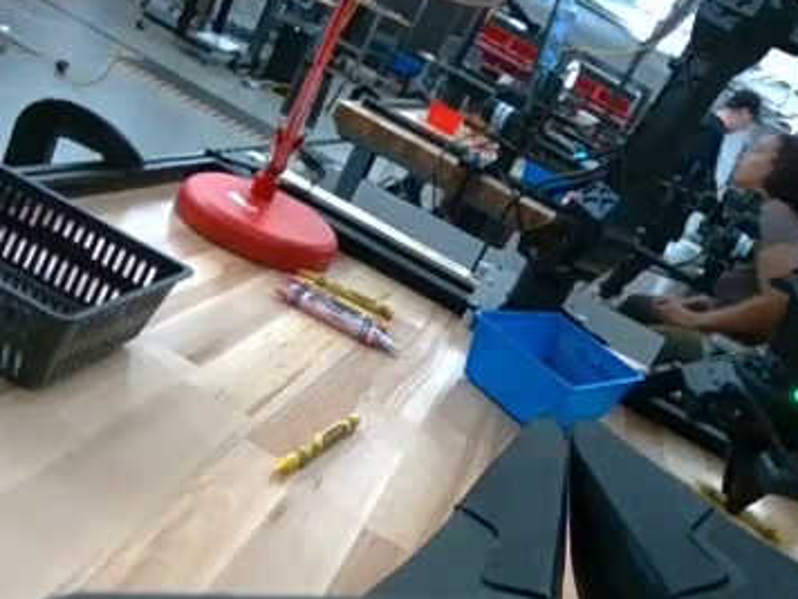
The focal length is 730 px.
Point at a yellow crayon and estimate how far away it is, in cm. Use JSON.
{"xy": [339, 431], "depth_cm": 45.0}
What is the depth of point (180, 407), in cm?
40.1
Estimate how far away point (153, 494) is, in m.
0.333
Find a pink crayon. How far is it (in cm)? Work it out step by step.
Location: (301, 297)
Endpoints: (281, 285), (395, 344)
Span in pixels = √((395 - 281)² + (344 - 285)²) = 128 px
Real span ≈ 10.5 cm
Distance from the camera = focal length × real span / span in pixels = 730 × 10.5 / 128 = 59.9 cm
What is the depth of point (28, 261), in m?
0.427
